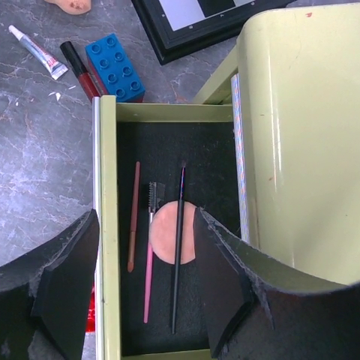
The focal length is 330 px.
Measured against the claw, the thin black brush at (178, 255) lies right.
To bring the tool in line with the peach puff at (163, 236), nudge it right.
The gap from the gripper tips to the wooden pencil at (134, 214) is around 16.7 centimetres.
Straight-line range from the fingertips to the white tube at (37, 52): 25.6 centimetres.
